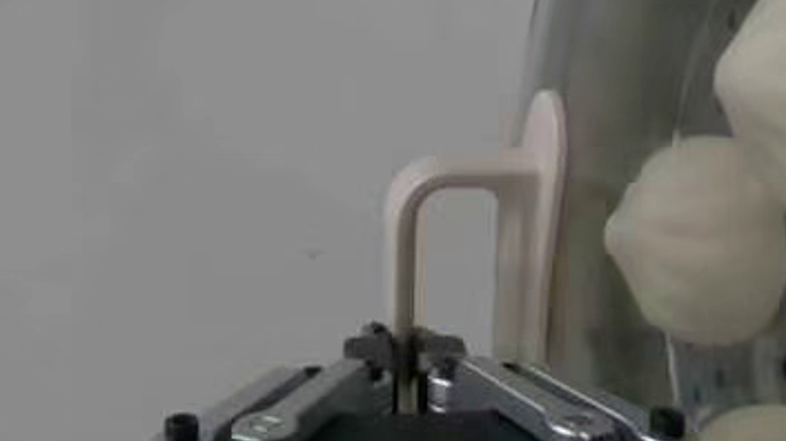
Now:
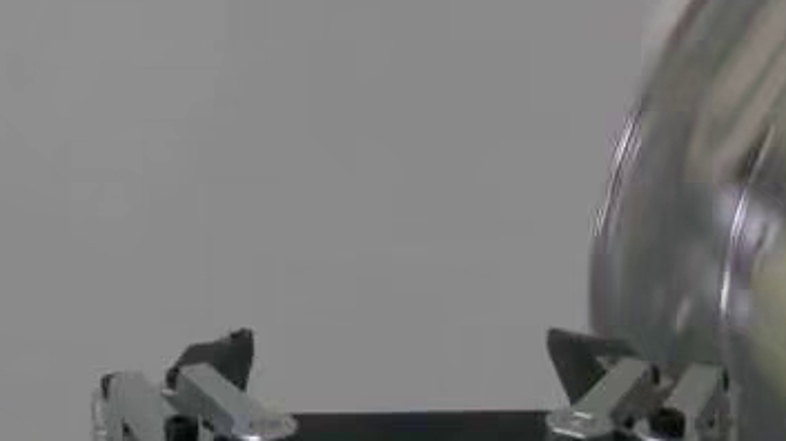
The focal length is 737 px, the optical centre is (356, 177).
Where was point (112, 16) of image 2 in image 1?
[6, 299]
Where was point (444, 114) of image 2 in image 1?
[368, 261]
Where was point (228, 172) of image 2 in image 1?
[181, 401]
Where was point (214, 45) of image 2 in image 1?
[115, 288]
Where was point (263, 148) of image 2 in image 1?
[205, 364]
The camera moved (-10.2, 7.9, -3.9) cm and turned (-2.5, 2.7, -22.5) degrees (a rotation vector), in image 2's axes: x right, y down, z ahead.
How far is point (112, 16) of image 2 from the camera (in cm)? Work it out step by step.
Match in image 1: (6, 299)
Lens distortion: small
Without the rotation = (6, 299) rotated by (2.5, -2.7, 22.5) degrees = (-50, 117)
Parallax in x = -50 - 112 = -162 px
Pixels from centre = -50 - 356 = -406 px
Depth = (focal length * move right - pixels from centre * move ahead) / parallax = (737 * (-10.2) - (-406) * (-3.9)) / (-162) = (-7517.4 - 1583.4) / (-162) = -9100.8 / (-162) = 56.2 cm
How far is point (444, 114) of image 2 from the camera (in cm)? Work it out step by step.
Match in image 1: (368, 261)
Lens distortion: small
Without the rotation = (368, 261) rotated by (2.5, -2.7, 22.5) degrees = (307, 221)
Parallax in x = 307 - 444 = -137 px
Pixels from centre = 307 - 356 = -49 px
Depth = (focal length * move right - pixels from centre * move ahead) / parallax = (737 * (-10.2) - (-49) * (-3.9)) / (-137) = (-7517.4 - 191.1) / (-137) = -7708.5 / (-137) = 56.3 cm
